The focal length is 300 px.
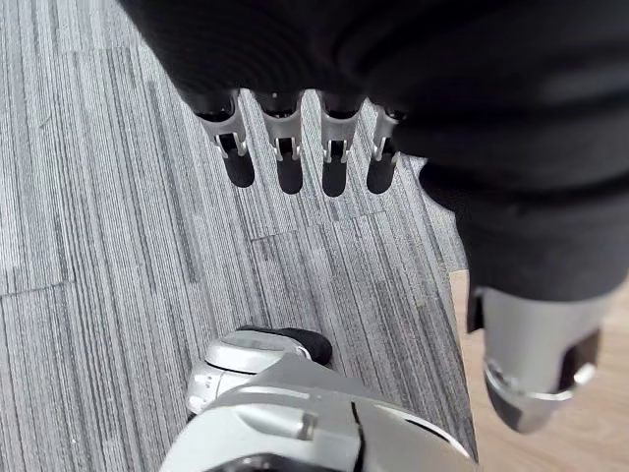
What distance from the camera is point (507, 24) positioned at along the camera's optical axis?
0.133 feet

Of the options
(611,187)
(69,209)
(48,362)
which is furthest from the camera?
(69,209)

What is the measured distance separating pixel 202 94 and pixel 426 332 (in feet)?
2.137

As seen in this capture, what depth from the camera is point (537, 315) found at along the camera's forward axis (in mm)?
63

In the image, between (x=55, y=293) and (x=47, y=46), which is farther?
(x=47, y=46)

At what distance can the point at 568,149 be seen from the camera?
0.148 ft

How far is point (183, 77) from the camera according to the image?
0.078 metres

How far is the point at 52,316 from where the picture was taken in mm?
500

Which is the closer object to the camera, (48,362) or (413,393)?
(48,362)

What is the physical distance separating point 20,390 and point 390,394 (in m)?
0.636

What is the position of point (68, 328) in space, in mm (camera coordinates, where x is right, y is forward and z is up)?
(-430, 502, -143)

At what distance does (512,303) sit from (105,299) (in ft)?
2.061

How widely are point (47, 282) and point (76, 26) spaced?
528 millimetres

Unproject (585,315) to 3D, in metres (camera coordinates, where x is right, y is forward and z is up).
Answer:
(0.054, 0.062, -0.015)

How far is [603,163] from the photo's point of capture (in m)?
0.044

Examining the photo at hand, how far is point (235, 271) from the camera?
0.581 metres

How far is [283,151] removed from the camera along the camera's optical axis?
16.8 centimetres

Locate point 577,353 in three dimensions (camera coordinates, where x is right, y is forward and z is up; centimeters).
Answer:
(6.4, 7.5, -2.8)

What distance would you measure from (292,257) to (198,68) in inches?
21.41

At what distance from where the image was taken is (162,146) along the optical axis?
598mm

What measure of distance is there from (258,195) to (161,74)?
325mm

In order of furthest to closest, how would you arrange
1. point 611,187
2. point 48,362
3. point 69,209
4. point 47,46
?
point 47,46 > point 69,209 > point 48,362 > point 611,187

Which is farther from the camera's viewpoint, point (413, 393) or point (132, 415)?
point (413, 393)
